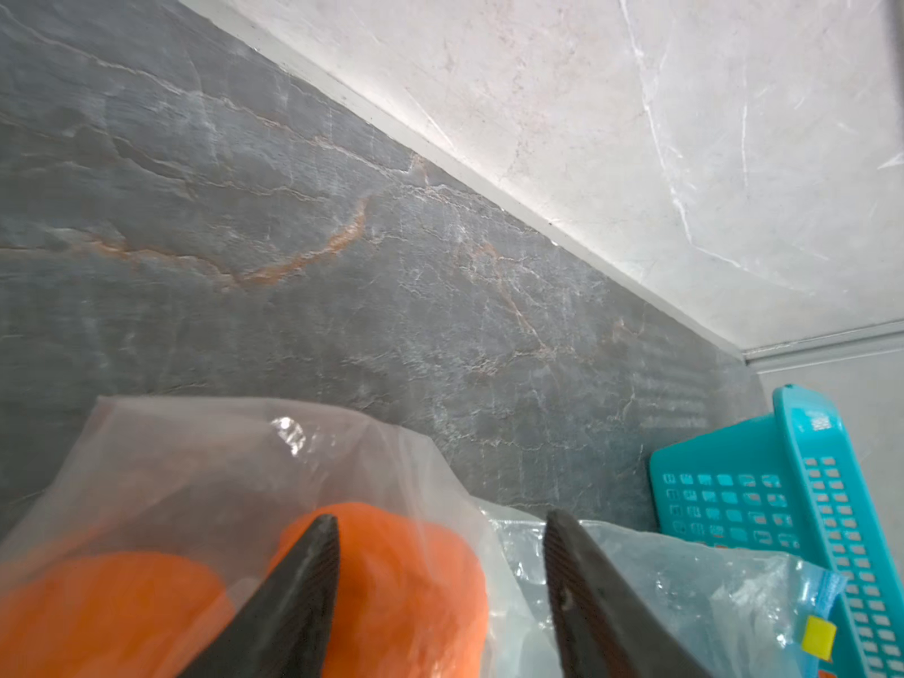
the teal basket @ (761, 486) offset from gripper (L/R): 20 centimeters right
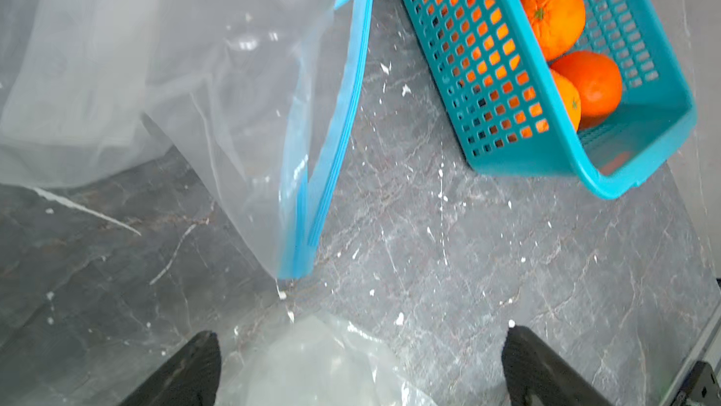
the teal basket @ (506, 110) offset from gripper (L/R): 10 centimeters right
